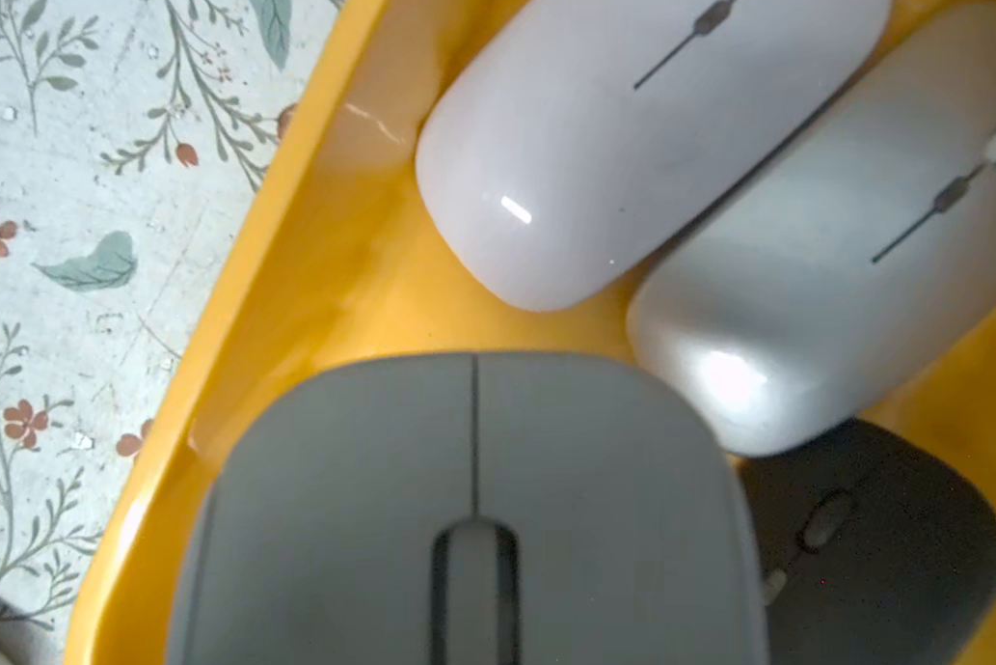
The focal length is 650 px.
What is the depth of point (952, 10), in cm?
13.7
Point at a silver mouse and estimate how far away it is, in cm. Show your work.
Location: (911, 206)
Edge pixels: (791, 143), (962, 335)
Apparent size = sqrt((962 - 791)^2 + (335 - 143)^2) = 257 px
True size: about 5.6 cm
Depth = focal length * true size / apparent size = 650 * 5.6 / 257 = 14.2 cm
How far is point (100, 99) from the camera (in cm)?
17.4
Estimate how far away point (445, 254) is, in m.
0.164
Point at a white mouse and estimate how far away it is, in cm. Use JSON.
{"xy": [713, 16], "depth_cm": 12.8}
